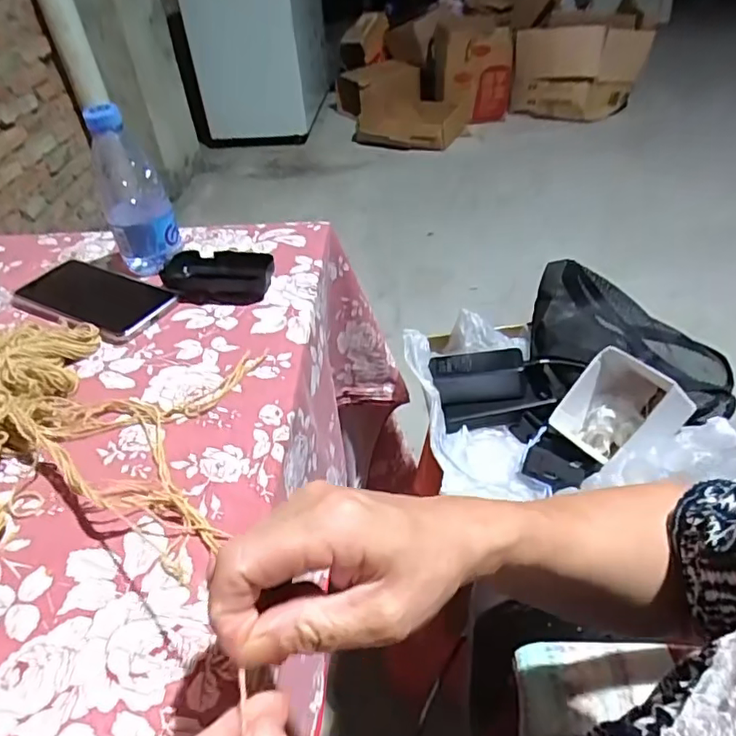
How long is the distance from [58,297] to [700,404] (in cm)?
76.9

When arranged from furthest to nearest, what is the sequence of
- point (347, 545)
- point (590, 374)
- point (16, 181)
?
1. point (16, 181)
2. point (590, 374)
3. point (347, 545)

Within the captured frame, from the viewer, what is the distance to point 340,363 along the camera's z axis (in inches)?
30.43

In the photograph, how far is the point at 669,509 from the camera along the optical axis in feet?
1.122

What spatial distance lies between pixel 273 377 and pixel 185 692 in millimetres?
240

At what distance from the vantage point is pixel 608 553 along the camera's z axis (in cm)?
31.6

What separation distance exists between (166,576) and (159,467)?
88 millimetres

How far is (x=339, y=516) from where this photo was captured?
222 millimetres

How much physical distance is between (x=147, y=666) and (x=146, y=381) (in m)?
0.239

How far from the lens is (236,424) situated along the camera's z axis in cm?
43.1

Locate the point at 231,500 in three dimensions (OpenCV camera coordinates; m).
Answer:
(-0.092, 0.089, 0.379)

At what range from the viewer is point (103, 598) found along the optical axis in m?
0.334

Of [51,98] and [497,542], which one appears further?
[51,98]

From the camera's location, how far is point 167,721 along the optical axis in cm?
28.1

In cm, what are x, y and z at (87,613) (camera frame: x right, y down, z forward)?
(-16.3, 14.3, 32.8)

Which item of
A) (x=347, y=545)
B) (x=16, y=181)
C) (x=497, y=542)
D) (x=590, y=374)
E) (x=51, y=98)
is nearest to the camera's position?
(x=347, y=545)

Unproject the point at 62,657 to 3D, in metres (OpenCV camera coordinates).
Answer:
(-0.168, 0.158, 0.309)

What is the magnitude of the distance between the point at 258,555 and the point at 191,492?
189 mm

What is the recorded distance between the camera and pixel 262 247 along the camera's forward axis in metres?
0.637

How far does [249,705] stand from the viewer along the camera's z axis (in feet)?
0.726

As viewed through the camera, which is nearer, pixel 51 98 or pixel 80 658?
pixel 80 658

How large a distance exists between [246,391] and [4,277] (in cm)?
37.0

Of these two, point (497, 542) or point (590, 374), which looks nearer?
point (497, 542)
